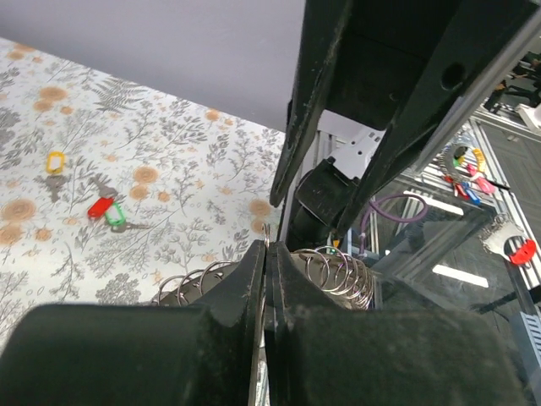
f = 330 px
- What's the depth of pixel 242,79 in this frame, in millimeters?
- 717 millimeters
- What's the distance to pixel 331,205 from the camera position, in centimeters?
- 45 centimeters
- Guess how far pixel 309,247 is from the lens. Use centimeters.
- 54 centimeters
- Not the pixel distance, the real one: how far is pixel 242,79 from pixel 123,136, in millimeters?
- 281 millimeters
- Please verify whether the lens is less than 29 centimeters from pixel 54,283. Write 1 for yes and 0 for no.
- 0
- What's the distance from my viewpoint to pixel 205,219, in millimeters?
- 532 millimeters
